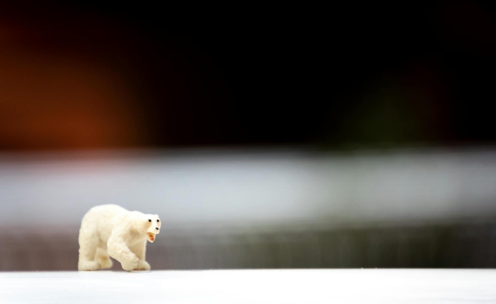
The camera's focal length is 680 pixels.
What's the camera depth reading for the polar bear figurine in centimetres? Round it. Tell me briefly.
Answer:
From where the picture was taken, the polar bear figurine is about 21 cm away.
